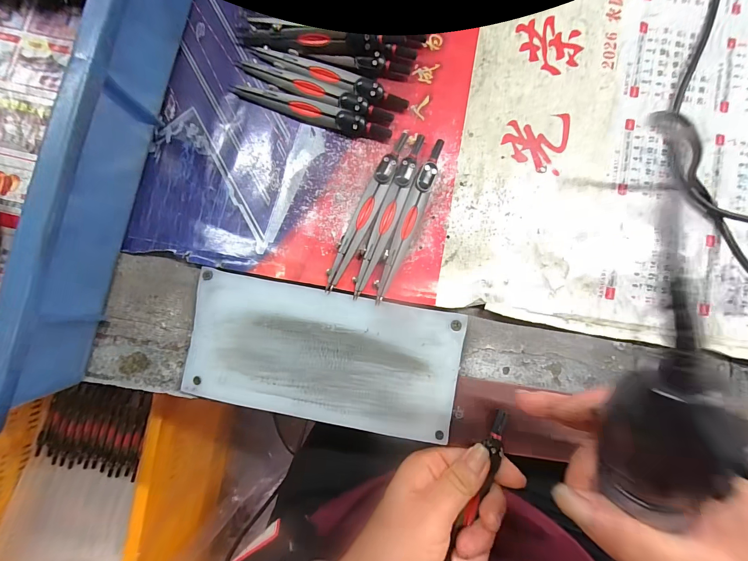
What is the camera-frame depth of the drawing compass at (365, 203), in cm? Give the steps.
Opposite edges: (404, 132), (327, 291)
Real span across the view ~ 13.3 cm
Span in the image = sqrt((404 - 327)**2 + (291 - 132)**2) = 177 px
Focal length ~ 340 px
Depth = focal length * real span / span in the image = 340 * 13.3 / 177 = 25.5 cm
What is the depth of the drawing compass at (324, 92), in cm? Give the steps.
Opposite edges: (237, 63), (393, 117)
Real span across the view ~ 12.8 cm
Span in the image = sqrt((393 - 237)**2 + (117 - 63)**2) = 165 px
Depth = focal length * real span / span in the image = 340 * 12.8 / 165 = 26.4 cm
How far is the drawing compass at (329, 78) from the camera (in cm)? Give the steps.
Opposite edges: (253, 47), (408, 108)
Real span across the view ~ 12.9 cm
Span in the image = sqrt((408 - 253)**2 + (108 - 47)**2) = 167 px
Depth = focal length * real span / span in the image = 340 * 12.9 / 167 = 26.3 cm
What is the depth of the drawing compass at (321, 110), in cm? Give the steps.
Opposite edges: (231, 88), (391, 138)
Real span across the view ~ 13.0 cm
Span in the image = sqrt((391 - 231)**2 + (138 - 88)**2) = 168 px
Depth = focal length * real span / span in the image = 340 * 13.0 / 168 = 26.3 cm
